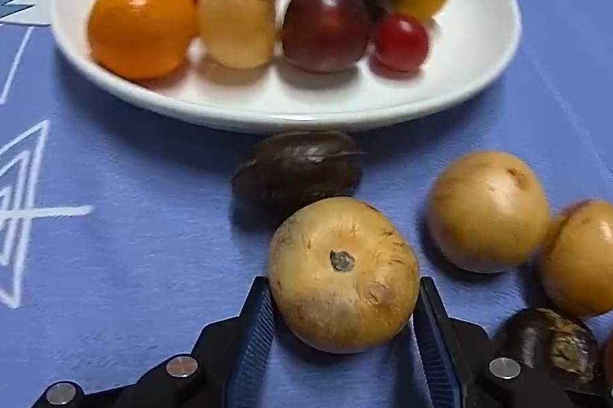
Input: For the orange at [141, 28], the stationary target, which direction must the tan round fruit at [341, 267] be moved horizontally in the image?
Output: left
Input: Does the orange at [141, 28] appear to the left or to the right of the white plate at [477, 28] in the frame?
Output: left
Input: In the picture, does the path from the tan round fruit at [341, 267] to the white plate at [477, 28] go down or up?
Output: up
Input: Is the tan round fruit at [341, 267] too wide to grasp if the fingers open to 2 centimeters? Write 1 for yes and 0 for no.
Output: 1
